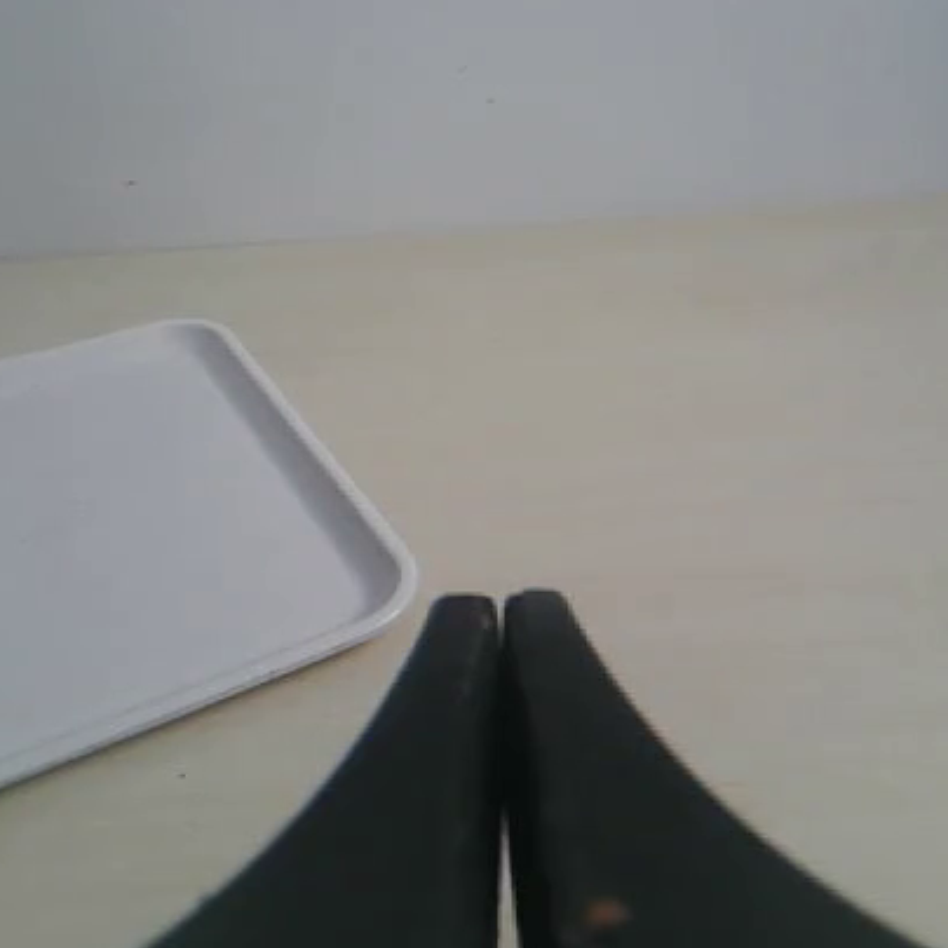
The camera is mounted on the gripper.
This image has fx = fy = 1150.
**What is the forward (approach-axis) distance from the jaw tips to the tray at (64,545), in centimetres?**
About 29.8 cm

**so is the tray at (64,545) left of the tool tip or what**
Yes

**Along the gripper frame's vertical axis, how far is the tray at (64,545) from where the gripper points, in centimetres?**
15.1 cm down

